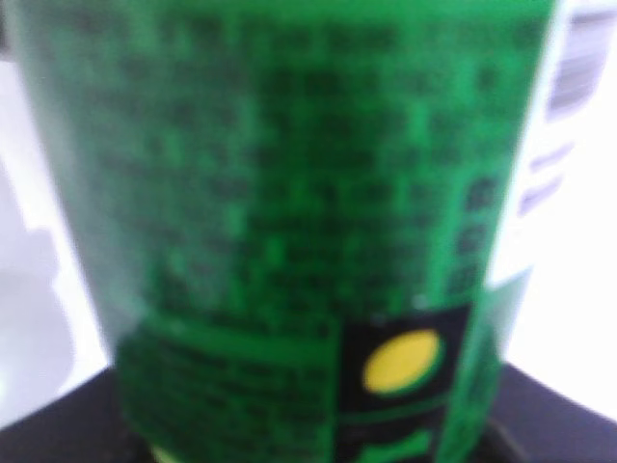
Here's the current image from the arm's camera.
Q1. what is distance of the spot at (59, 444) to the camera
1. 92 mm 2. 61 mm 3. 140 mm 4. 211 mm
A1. 2

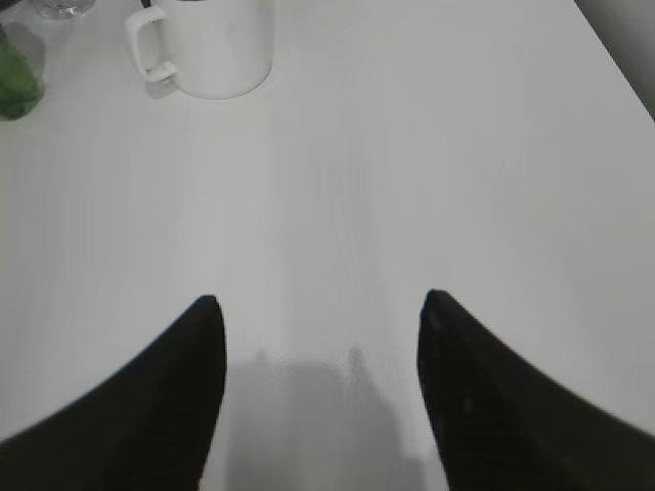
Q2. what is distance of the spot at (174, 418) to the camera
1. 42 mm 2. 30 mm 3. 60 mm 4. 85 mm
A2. 4

